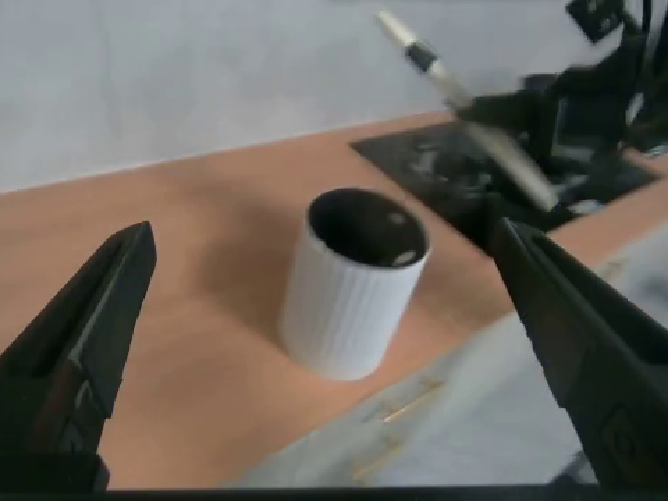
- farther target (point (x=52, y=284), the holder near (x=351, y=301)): Point (x=52, y=284)
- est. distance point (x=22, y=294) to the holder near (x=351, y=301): 43.4 cm
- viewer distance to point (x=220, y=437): 49.1 cm
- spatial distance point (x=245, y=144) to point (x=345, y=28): 32.4 cm
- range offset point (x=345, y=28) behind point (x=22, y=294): 40.6 cm
